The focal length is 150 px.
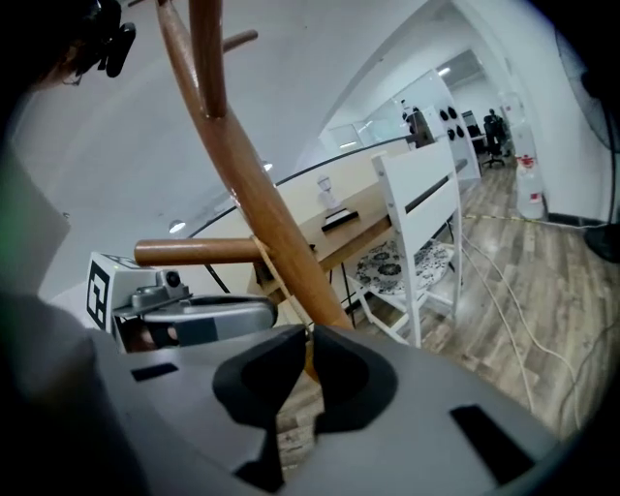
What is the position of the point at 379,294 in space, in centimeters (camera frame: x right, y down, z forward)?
(24.2, 15.7, 48.2)

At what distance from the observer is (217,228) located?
72.2 centimetres

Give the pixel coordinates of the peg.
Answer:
(195, 253)

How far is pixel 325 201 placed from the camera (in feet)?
2.75

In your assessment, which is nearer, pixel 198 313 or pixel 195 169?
pixel 198 313

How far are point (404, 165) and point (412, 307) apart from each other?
386mm

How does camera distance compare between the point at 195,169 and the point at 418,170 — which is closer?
the point at 418,170

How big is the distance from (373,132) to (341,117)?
47.11 inches

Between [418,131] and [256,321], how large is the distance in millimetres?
2118

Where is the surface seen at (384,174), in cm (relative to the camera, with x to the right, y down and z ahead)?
(13.4, -13.8, 23.5)

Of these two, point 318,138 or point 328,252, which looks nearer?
point 328,252

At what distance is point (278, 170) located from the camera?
5152mm

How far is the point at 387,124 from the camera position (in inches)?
112.54

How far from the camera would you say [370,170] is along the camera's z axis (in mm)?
925

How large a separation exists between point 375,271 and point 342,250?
1.345ft

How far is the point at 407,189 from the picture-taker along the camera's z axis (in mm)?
260

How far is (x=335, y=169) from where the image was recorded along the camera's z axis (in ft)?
2.80

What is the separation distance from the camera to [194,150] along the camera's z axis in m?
2.46
